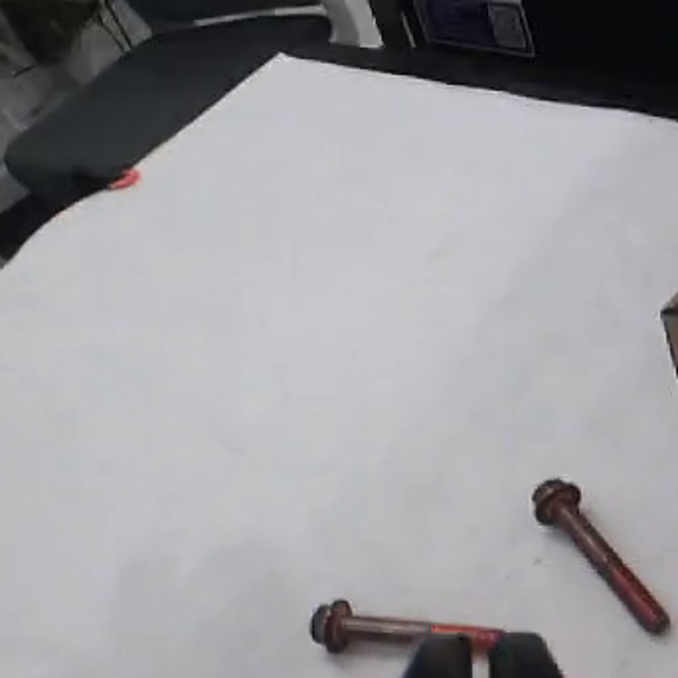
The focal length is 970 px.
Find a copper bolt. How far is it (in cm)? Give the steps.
Pixel: (333, 627)
Edges: (311, 626), (467, 624)
Apparent size = sqrt((467 - 311)**2 + (626 - 624)**2) = 156 px
Real size ~ 5.4 cm
Distance = focal length * real size / apparent size = 970 * 5.4 / 156 = 33.6 cm
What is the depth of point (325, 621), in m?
0.328
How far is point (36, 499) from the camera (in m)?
0.432
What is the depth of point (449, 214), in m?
0.473
